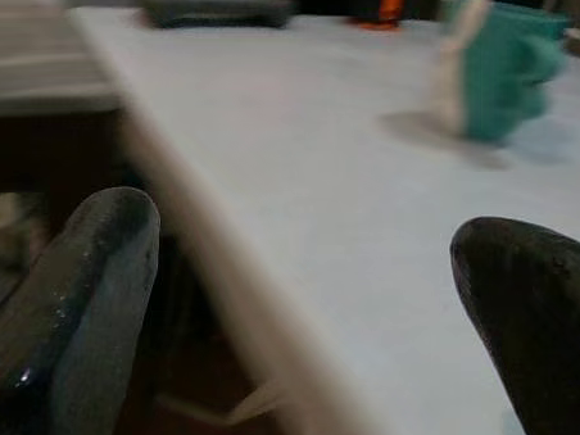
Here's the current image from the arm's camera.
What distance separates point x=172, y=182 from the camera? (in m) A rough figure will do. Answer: About 0.32 meters from the camera.
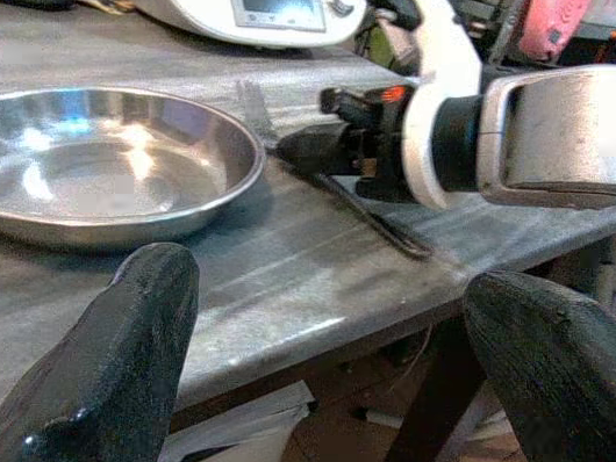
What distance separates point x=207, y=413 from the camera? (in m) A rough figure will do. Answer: About 0.18 meters from the camera.
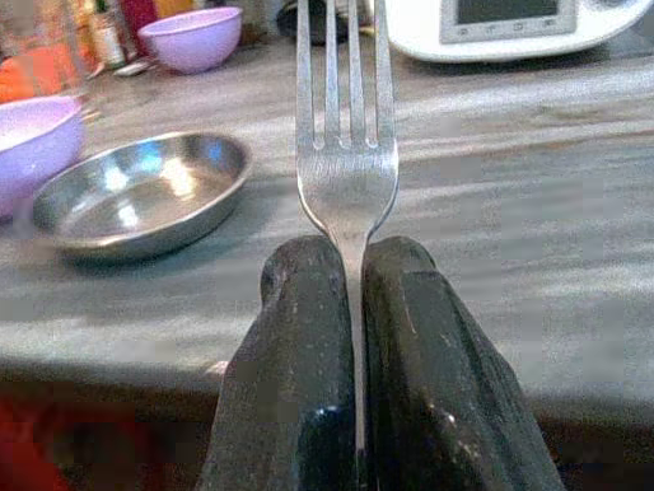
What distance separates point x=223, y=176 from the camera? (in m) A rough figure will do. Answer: About 0.36 meters from the camera.
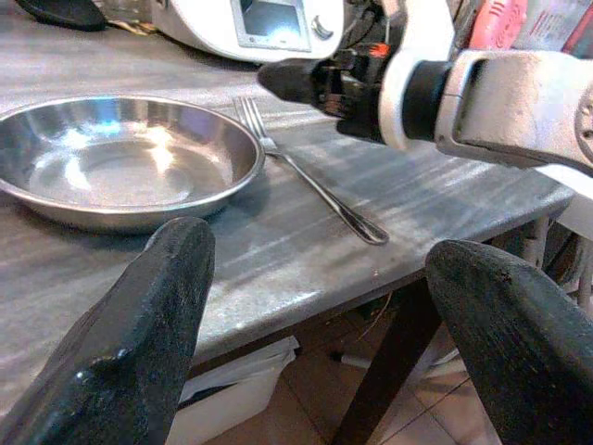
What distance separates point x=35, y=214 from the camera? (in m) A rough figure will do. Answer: About 0.21 meters from the camera.
